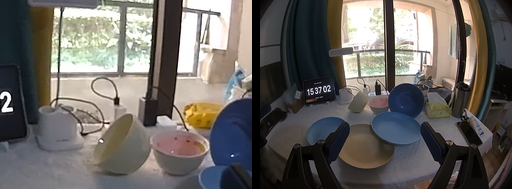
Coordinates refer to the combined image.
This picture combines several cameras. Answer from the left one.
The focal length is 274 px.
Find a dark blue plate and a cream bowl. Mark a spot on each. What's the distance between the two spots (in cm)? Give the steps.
Dark blue plate: at (245, 137), depth ≈ 54.8 cm
Cream bowl: at (123, 145), depth ≈ 45.6 cm
Gap across the image ≈ 28.4 cm
Depth gap = 54.8 - 45.6 = 9.2 cm
Straight-line distance = √(gap across the image² + depth gap²) = √(28.4² + 9.2²) = 29.9 cm
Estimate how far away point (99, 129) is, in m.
0.70
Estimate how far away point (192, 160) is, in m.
0.47
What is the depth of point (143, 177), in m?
0.50
